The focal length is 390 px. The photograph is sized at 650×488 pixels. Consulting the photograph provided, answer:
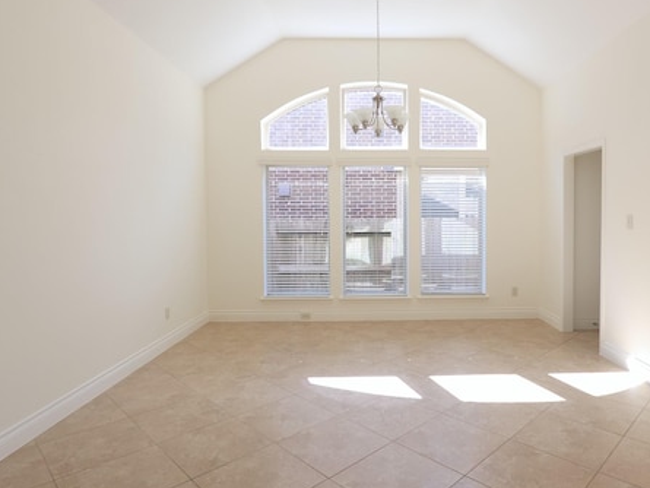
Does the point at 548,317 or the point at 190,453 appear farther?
the point at 548,317

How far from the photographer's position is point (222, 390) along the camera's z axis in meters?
3.30

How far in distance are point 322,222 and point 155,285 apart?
2.05 m

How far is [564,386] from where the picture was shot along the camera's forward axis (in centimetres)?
300

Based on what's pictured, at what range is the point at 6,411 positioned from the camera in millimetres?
2617

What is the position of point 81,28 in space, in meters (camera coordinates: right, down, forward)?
(-1.77, -1.60, 3.05)

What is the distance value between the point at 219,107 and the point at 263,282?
2.32m

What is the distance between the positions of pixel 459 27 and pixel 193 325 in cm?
474

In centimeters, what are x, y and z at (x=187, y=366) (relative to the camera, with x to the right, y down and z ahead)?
(-123, 111, 388)

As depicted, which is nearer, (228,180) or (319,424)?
(319,424)

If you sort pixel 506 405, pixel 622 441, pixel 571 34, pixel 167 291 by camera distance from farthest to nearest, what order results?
pixel 167 291 > pixel 571 34 > pixel 506 405 > pixel 622 441

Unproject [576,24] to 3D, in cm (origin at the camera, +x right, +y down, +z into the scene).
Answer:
(236, -206, 331)

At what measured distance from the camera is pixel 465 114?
496 cm

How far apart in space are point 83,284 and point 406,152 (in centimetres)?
364

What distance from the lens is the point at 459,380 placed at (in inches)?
127

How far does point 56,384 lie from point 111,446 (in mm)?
684

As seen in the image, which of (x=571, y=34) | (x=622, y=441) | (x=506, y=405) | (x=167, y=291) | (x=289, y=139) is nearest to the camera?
(x=622, y=441)

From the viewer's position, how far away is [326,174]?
5.14m

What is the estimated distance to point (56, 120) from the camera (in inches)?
114

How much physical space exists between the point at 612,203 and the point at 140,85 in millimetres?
4536

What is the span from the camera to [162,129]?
13.8ft

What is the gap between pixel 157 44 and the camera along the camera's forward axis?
3920 millimetres
